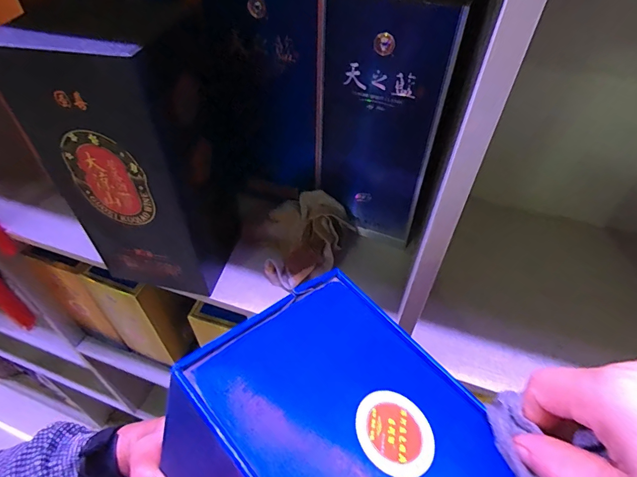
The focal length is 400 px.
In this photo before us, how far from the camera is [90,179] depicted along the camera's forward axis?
14.92 inches

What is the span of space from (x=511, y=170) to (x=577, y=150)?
0.248 ft

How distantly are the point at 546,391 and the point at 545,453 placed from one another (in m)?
0.027

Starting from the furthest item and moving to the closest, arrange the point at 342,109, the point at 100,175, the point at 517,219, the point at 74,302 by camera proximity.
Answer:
1. the point at 74,302
2. the point at 517,219
3. the point at 342,109
4. the point at 100,175

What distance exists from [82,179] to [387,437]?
0.357 metres

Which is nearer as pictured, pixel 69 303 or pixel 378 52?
pixel 378 52

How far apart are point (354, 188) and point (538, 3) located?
364 mm

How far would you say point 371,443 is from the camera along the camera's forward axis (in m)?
0.190

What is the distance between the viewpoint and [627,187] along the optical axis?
53.1cm

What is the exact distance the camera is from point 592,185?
1.773 ft

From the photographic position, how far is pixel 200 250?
1.541 ft

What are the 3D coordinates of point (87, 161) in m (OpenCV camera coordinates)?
(-0.215, -0.071, 0.362)

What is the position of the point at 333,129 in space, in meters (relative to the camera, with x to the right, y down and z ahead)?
(0.017, -0.130, 0.483)

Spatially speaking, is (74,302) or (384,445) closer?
(384,445)

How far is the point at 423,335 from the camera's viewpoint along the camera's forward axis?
1.512 feet

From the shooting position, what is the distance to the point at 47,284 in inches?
29.57

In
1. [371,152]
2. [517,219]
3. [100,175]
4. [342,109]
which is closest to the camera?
[100,175]

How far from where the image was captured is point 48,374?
1.336 metres

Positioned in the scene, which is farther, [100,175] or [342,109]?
[342,109]

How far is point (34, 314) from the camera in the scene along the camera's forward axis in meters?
0.839

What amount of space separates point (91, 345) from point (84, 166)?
2.346ft

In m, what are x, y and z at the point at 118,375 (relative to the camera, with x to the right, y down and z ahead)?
(-0.530, 0.363, 1.038)
